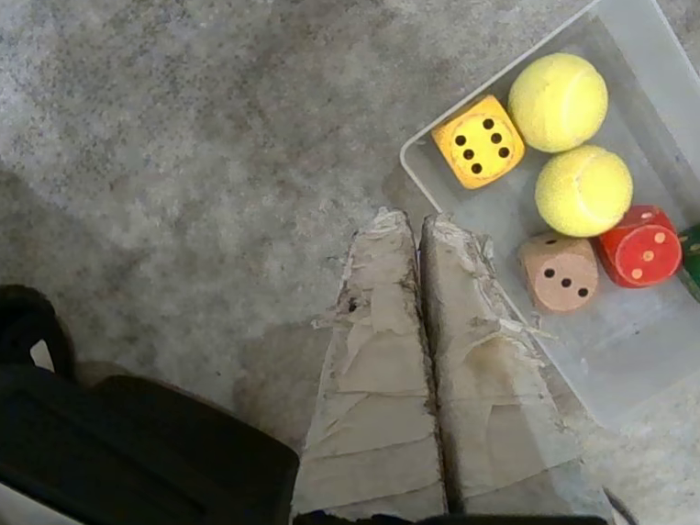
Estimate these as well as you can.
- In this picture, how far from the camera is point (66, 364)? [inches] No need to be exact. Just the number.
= 20
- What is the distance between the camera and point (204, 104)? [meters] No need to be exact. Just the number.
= 0.45
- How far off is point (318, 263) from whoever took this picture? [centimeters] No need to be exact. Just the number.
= 48
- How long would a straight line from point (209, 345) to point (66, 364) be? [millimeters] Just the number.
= 126
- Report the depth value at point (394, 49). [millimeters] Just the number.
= 427
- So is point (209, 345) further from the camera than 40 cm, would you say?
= Yes
